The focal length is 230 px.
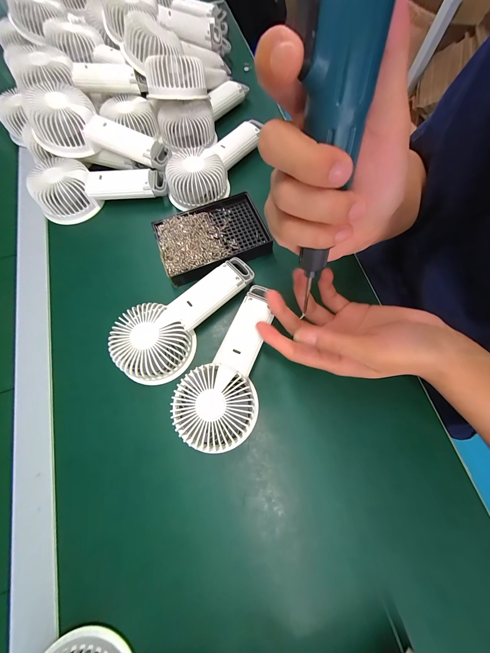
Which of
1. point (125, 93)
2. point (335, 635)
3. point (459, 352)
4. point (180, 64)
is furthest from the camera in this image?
point (125, 93)

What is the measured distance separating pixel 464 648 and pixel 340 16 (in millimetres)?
438

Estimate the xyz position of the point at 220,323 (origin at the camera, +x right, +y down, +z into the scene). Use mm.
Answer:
(-31, -3, 285)

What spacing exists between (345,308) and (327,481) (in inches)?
6.94

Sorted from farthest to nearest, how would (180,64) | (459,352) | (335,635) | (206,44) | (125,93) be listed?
(206,44)
(125,93)
(180,64)
(335,635)
(459,352)

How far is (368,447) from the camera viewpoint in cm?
24.2

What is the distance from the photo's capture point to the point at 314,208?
0.436 feet

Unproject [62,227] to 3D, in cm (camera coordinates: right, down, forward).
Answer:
(-25.9, -14.1, 33.0)

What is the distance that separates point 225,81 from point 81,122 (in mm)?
243

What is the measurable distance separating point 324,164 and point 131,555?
0.344 metres

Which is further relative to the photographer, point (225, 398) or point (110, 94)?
point (110, 94)

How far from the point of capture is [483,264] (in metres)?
0.228

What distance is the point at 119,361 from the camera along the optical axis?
0.236 meters

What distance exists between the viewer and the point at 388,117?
0.417ft

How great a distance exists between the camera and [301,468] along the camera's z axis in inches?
9.29

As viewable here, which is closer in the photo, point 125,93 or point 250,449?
point 250,449

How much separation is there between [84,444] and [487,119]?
0.486 metres

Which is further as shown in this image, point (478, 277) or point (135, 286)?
point (135, 286)

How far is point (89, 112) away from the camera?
304 millimetres

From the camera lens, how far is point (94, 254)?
319 mm

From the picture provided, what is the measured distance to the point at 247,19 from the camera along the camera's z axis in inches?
31.34

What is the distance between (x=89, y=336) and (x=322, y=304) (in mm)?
280

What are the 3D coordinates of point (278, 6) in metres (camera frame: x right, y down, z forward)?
(0.128, -1.229, 0.893)
